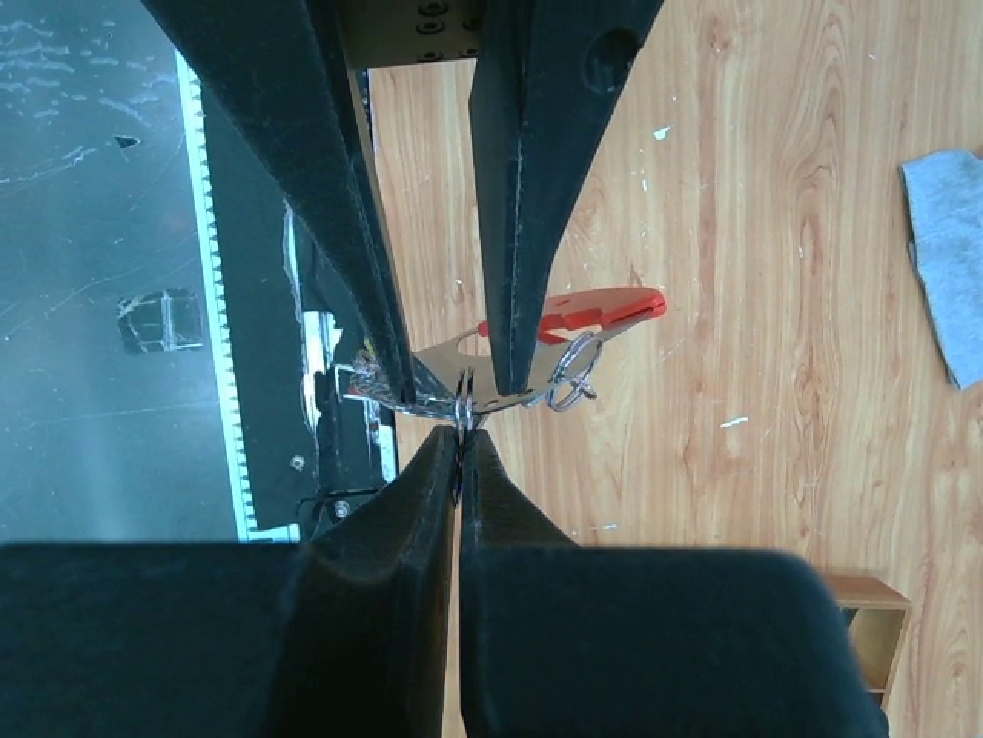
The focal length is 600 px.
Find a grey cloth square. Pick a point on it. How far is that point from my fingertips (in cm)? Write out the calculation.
Where the fingertips would meet: at (460, 444), depth ~ 14.9 cm
Grey cloth square: at (943, 180), depth ~ 50.2 cm
Ahead = object depth - fingertip depth = 50.2 - 14.9 = 35.3 cm
Right of the fingertips ~ 39.5 cm
Down from the fingertips ~ -17.6 cm
Straight-line distance = sqrt(ahead**2 + right**2 + down**2) = sqrt(35.3**2 + 39.5**2 + (-17.6)**2) = 55.8 cm
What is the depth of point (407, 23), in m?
0.117
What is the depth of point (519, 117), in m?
0.092
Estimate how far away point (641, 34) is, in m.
0.083
